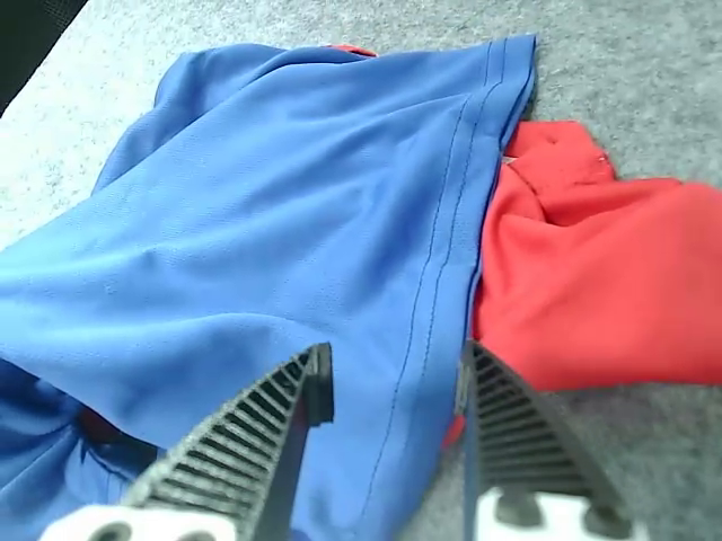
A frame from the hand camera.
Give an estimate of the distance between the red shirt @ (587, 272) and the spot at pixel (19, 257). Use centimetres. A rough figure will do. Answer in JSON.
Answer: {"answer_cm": 21}
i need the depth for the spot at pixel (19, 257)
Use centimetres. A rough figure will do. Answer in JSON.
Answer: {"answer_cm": 20}
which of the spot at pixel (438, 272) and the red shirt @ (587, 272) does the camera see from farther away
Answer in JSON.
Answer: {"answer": "spot at pixel (438, 272)"}
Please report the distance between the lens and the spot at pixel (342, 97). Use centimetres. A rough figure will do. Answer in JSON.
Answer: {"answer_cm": 23}
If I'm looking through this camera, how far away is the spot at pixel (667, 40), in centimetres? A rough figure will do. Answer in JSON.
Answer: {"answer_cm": 21}
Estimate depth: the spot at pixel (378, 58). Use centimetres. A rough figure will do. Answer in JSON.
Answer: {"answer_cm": 23}
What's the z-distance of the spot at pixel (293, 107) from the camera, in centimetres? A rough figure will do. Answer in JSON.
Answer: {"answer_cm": 22}
